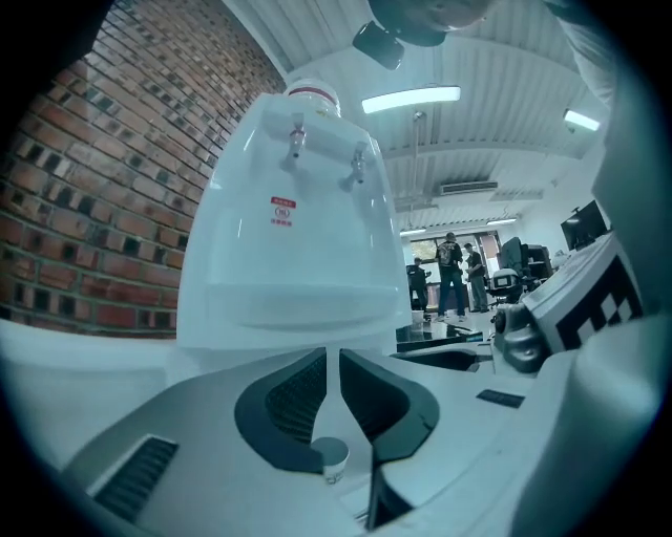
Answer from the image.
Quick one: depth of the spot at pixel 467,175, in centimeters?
Around 241.2 cm.
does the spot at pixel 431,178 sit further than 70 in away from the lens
yep
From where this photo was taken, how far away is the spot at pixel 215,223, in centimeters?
13.7 cm or so.
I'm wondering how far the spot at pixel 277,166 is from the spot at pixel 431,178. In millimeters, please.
Best guess: 3461 mm.
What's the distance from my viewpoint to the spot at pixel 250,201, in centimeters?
I'd say 17.3 cm.
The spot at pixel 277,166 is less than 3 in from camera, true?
nope
